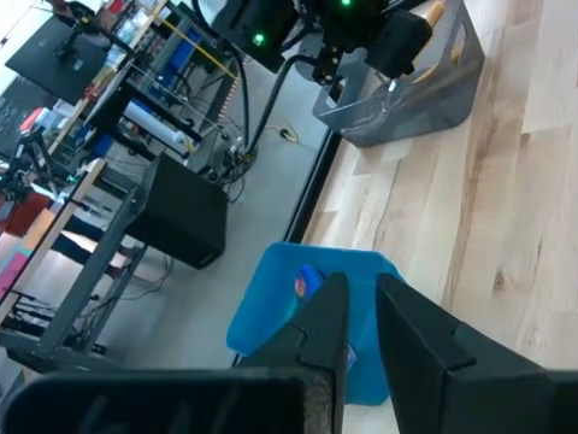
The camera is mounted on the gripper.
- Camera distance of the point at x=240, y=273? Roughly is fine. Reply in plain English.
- I'd estimate 2.3 metres.
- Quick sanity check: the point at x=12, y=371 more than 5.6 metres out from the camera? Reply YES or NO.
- NO
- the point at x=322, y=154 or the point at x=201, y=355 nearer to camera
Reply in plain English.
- the point at x=322, y=154
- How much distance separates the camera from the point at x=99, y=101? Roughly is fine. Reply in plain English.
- Roughly 3.0 metres from the viewpoint.
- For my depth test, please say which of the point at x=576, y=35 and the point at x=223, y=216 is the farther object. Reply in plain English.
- I'd go with the point at x=223, y=216.
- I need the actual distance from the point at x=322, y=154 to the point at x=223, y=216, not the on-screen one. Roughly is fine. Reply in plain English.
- Roughly 2.3 metres in a straight line.
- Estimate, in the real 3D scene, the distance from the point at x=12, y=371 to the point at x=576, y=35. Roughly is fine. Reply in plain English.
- About 5.0 metres.
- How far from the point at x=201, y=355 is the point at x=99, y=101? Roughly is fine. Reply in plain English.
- It comes to 2.0 metres.
